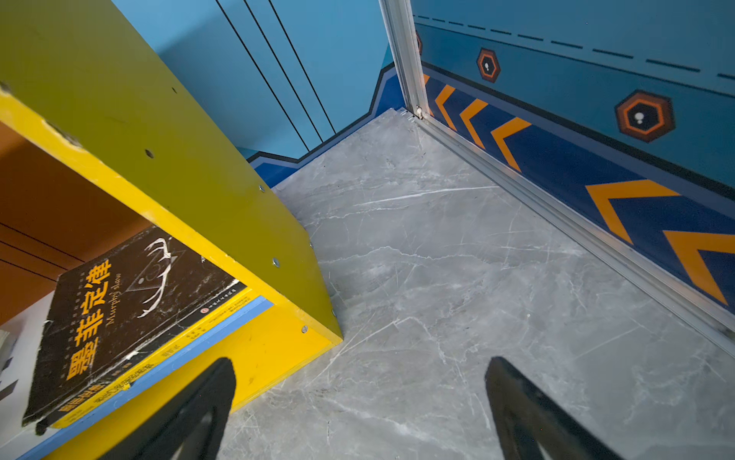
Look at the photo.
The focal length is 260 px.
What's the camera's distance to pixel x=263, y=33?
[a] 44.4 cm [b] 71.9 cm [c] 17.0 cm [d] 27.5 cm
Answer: a
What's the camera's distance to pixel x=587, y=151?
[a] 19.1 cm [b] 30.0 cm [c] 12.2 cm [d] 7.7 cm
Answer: b
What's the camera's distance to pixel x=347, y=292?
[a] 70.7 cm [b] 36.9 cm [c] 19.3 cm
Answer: b
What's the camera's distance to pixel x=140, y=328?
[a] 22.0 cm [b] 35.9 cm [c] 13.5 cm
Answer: a
